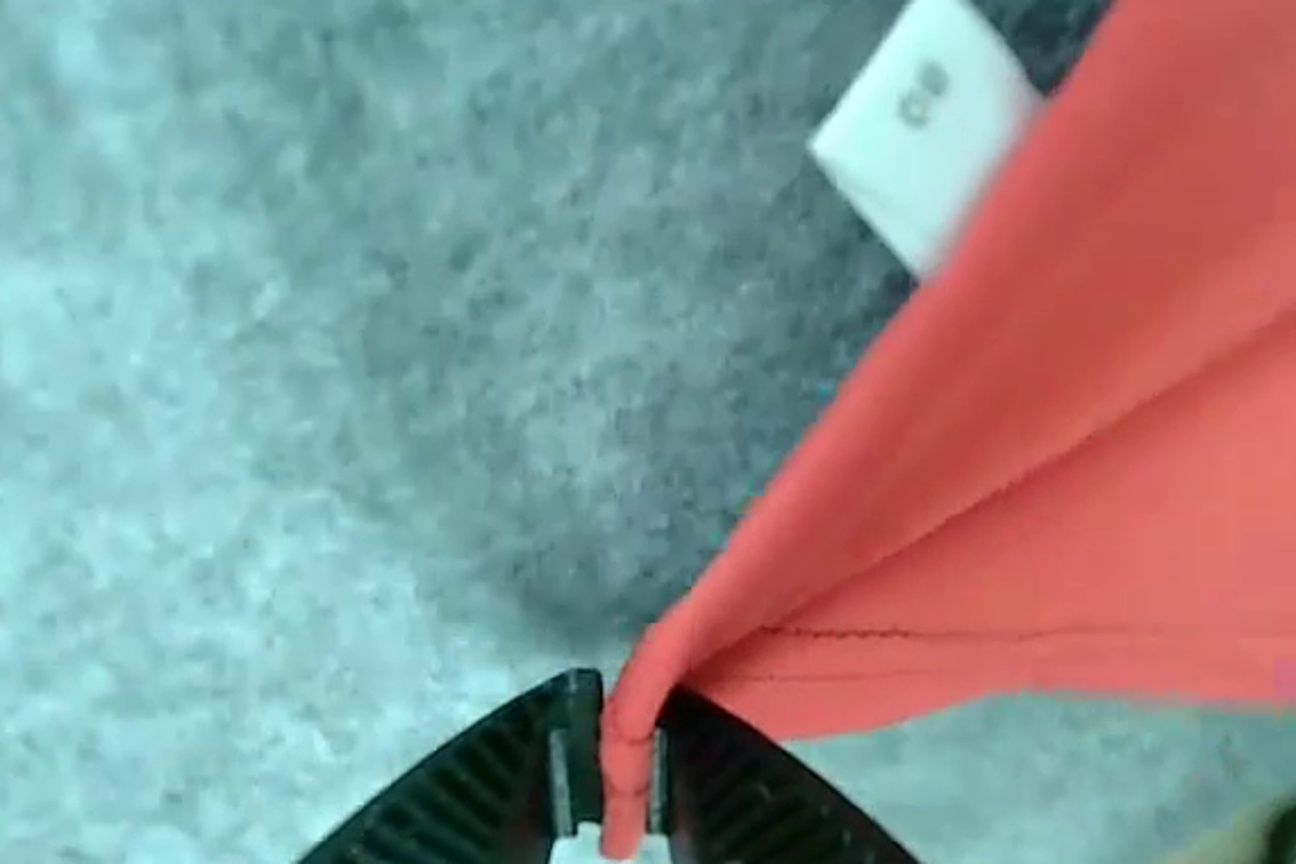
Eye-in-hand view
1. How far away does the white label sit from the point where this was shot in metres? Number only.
0.097
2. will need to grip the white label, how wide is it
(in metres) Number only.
0.016
